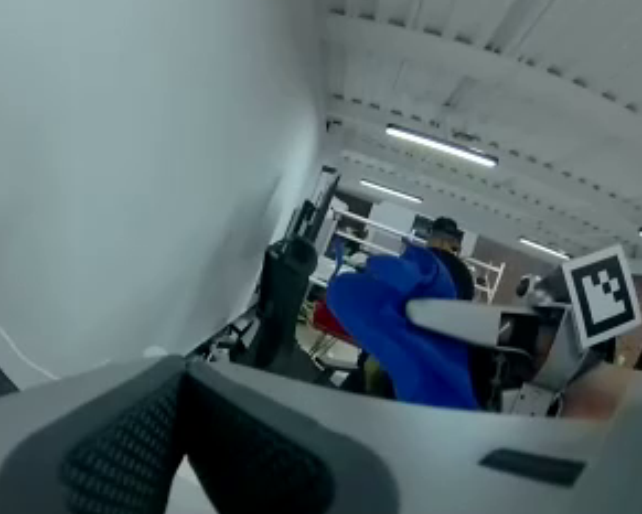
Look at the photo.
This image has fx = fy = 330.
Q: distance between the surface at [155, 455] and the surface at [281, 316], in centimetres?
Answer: Roughly 244 cm.
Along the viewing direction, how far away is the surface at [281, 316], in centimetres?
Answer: Estimated at 249 cm.
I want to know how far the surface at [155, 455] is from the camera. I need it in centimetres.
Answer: Approximately 9 cm.
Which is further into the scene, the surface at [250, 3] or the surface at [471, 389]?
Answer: It's the surface at [250, 3].
